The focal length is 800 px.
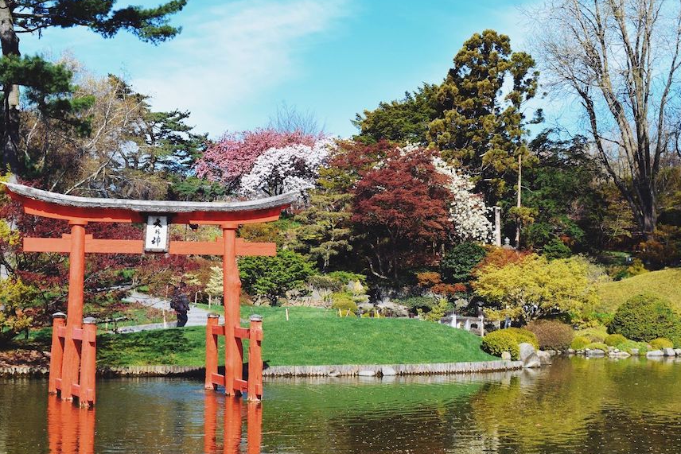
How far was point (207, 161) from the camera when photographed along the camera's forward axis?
53634 mm

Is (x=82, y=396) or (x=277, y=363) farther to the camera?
(x=277, y=363)

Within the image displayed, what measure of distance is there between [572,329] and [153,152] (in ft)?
97.2

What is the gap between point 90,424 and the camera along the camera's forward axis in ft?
44.3

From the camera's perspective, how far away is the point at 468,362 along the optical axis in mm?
22870

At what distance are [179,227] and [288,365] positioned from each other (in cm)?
2139

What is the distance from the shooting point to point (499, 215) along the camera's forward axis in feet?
135

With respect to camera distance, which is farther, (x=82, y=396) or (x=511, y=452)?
(x=82, y=396)

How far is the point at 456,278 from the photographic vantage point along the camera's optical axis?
1390 inches

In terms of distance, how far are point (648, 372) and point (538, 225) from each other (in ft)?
64.7

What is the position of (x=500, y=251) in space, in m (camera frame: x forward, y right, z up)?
(34.58, 6.92, -1.06)

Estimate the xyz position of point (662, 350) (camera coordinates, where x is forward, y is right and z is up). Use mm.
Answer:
(29490, 11861, -4545)

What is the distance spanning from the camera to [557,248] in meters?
41.6

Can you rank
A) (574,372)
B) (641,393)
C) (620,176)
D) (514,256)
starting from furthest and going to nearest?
(620,176) > (514,256) > (574,372) > (641,393)

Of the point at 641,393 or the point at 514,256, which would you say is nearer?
the point at 641,393

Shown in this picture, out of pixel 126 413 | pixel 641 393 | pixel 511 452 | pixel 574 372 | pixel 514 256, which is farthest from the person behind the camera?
pixel 514 256

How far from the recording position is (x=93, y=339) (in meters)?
14.7

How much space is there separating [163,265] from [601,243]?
31061mm

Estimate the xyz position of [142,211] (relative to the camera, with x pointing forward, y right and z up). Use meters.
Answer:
(16.24, -4.00, 0.31)

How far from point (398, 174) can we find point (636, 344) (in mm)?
12290

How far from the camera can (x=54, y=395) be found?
16444 mm

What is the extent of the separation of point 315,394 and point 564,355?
1391 centimetres

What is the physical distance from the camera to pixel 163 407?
50.7ft
